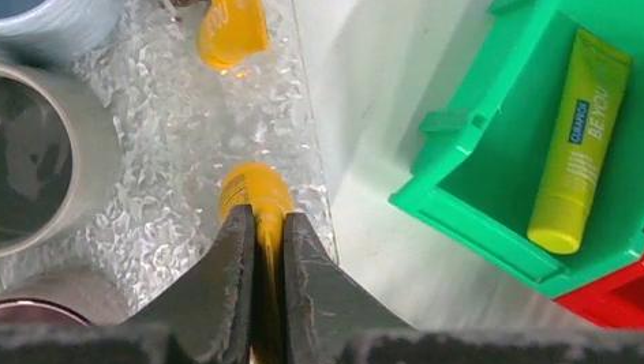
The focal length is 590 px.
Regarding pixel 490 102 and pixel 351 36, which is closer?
pixel 490 102

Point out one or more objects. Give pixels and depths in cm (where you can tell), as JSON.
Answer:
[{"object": "pink mug", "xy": [40, 296], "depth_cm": 26.3}, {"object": "green bin", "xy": [517, 85]}, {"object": "tray", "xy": [164, 145], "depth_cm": 35.0}, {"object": "yellow tube", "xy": [255, 190]}]

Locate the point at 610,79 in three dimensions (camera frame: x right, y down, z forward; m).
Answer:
(0.184, -0.066, 0.384)

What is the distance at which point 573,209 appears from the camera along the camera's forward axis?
0.342 meters

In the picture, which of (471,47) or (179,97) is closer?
(179,97)

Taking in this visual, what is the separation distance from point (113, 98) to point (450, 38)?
0.709 ft

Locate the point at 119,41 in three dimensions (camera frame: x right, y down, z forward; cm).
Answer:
(-12.2, -8.4, 34.1)

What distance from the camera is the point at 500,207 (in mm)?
394

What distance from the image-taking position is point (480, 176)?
1.279ft

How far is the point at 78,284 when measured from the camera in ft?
0.990

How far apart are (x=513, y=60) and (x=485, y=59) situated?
0.162ft

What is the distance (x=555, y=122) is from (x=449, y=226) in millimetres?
97

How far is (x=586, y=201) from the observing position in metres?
0.347

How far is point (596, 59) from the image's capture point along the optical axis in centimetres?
38.8

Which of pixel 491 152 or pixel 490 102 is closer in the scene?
pixel 490 102

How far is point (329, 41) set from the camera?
0.368m

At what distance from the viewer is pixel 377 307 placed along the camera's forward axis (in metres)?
0.086

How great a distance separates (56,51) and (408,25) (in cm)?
21.3
